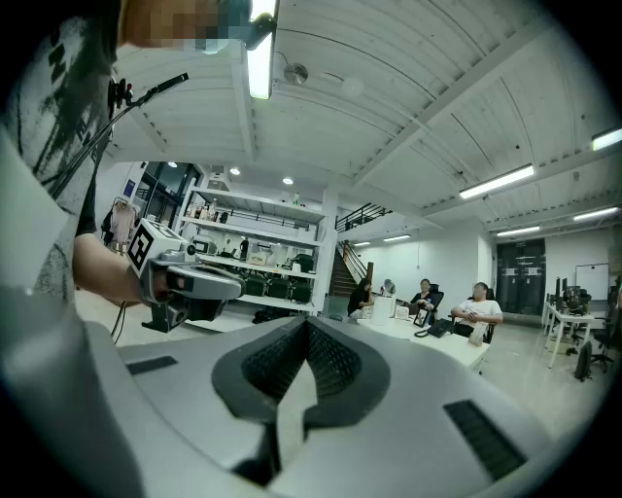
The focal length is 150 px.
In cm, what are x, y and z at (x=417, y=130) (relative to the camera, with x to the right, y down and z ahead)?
(115.8, -124.9, 113.8)

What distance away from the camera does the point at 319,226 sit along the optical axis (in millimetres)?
2507

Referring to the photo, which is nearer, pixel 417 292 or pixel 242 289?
pixel 242 289

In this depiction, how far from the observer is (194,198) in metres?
5.985

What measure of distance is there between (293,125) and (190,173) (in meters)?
6.663

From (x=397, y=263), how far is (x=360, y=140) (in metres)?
4.797

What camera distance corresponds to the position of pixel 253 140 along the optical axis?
188.0 cm

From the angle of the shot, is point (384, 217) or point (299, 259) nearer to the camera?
point (299, 259)

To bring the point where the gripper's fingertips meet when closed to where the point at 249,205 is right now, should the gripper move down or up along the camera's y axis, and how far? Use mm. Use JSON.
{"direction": "up", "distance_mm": 650}

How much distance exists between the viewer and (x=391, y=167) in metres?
2.121

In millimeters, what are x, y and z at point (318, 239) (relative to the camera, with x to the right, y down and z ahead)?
(122, -97, 2475)

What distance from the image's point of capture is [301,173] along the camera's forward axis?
247.9 centimetres

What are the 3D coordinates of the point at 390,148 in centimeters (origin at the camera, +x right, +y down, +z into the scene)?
(105.5, -129.5, 160.5)

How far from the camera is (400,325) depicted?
3.220 feet

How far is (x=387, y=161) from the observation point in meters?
1.777

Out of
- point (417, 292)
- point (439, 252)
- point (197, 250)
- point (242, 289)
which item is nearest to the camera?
point (242, 289)

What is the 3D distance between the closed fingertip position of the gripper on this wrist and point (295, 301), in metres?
1.947

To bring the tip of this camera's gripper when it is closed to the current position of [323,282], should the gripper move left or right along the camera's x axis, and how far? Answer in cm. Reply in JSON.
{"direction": "right", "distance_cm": 20.2}

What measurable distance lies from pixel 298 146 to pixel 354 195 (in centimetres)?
136.5

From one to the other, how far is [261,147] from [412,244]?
5316mm

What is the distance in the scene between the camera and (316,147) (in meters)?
2.040

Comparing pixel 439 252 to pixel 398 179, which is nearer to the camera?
pixel 398 179

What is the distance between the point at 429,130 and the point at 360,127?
83.8cm

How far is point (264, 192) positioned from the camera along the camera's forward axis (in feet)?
17.816

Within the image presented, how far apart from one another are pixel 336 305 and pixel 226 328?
285.4 centimetres

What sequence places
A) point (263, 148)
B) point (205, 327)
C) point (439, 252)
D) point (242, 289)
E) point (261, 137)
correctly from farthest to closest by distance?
point (439, 252) > point (263, 148) > point (261, 137) > point (205, 327) > point (242, 289)

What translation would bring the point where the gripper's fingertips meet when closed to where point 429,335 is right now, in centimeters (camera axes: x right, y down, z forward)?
(82.5, 56.9, 65.1)
